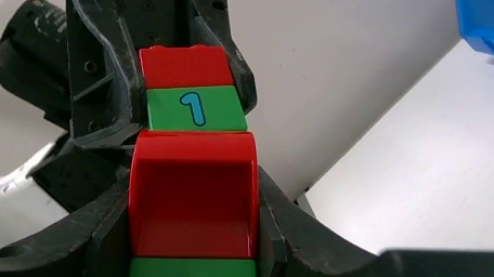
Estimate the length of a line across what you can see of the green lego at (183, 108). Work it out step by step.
Physical size: about 3.0 cm
Opposite edges: (148, 108), (241, 108)
Size in pixels = 241 - 148 = 93 px
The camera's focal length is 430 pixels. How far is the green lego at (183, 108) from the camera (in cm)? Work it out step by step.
Distance from the camera = focal length * physical size / size in pixels = 430 * 3.0 / 93 = 13.9 cm
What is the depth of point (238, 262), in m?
0.102
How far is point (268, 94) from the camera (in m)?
0.682
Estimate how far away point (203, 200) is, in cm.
11.0
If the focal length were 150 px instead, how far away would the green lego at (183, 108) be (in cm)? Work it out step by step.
Distance from the camera = focal length * physical size / size in pixels = 150 * 3.0 / 93 = 4.8 cm
